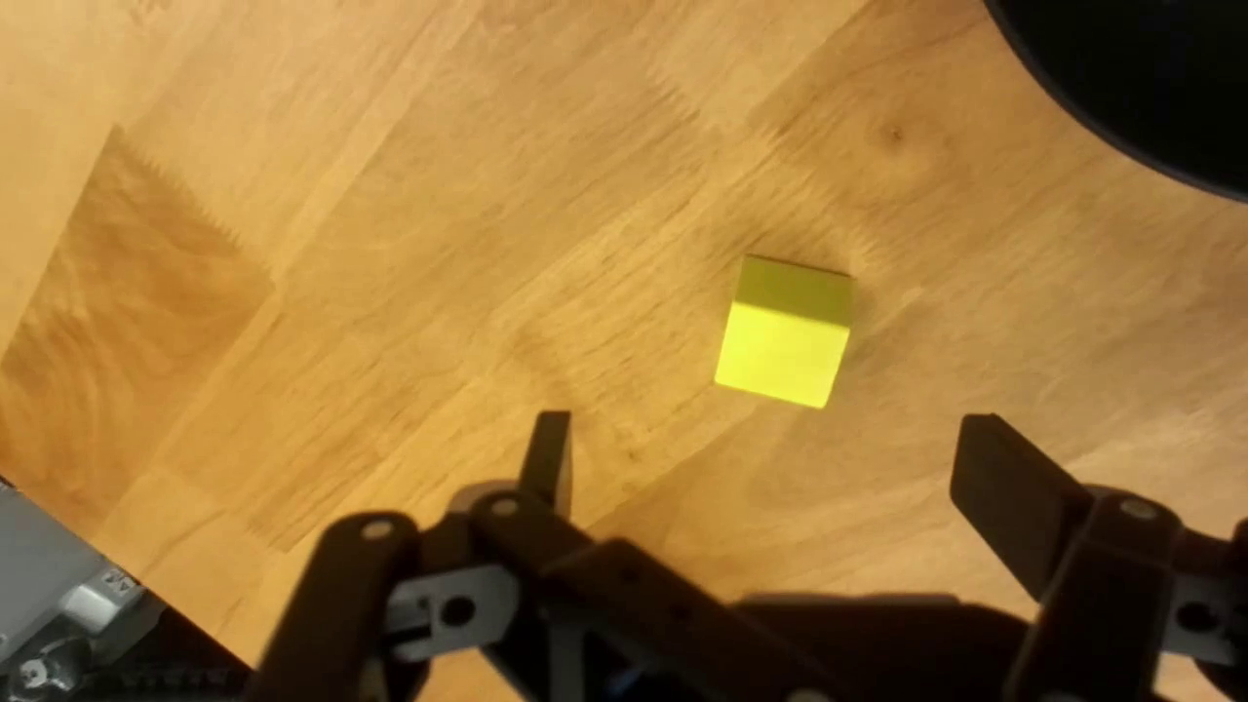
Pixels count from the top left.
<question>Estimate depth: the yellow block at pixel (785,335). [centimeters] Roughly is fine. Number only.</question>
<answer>21</answer>
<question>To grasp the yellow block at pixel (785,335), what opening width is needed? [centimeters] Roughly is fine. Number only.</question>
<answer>4</answer>
